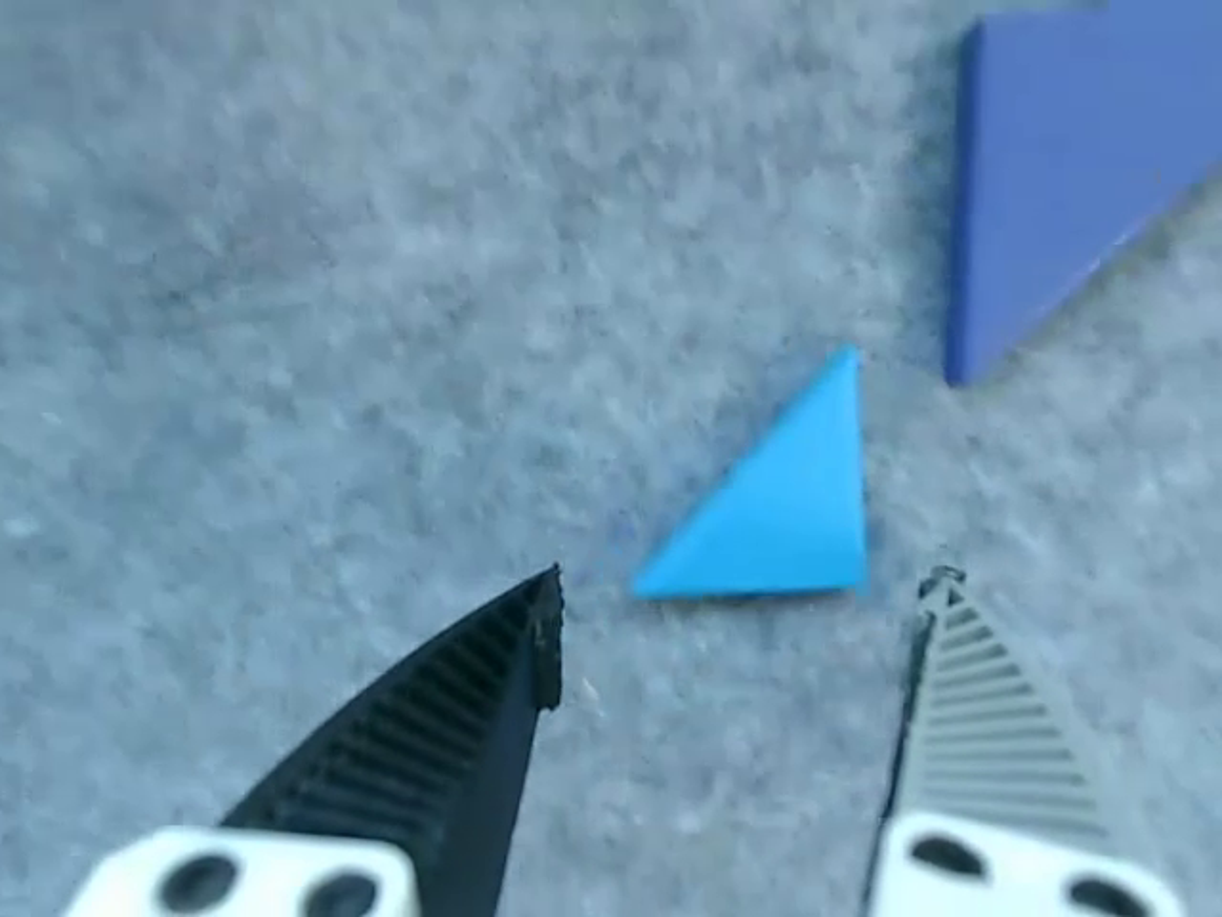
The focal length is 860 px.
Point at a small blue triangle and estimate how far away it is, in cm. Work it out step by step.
Pixel: (778, 530)
Edges: (738, 466), (864, 580)
Span in the image = sqrt((864 - 738)**2 + (580 - 466)**2) = 170 px
Physical span ~ 2.5 cm
Distance from the camera = focal length * physical span / span in the image = 860 * 2.5 / 170 = 12.6 cm
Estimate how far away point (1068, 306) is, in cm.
11.7
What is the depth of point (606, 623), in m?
0.14
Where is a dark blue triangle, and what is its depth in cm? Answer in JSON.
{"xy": [1089, 106], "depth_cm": 10.9}
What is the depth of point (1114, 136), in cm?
10.9
